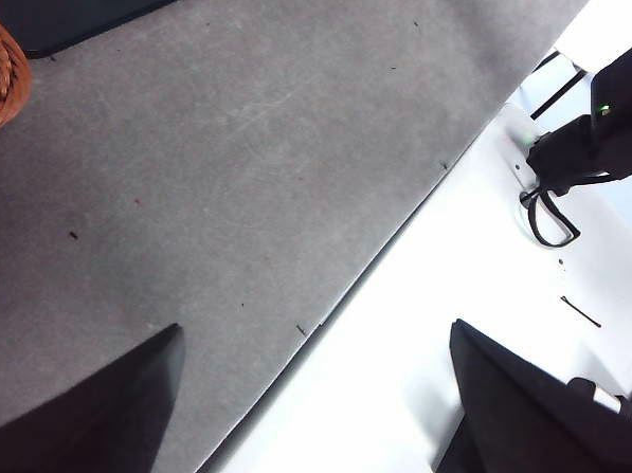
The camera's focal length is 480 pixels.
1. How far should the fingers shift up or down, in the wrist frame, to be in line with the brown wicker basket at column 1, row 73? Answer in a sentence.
In the tool frame, the up-or-down offset from the tool line to the brown wicker basket is 5.5 cm up.
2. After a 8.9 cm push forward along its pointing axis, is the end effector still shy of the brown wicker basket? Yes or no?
Yes.
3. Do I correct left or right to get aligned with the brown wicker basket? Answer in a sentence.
To center on the brown wicker basket, the arm must translate left.
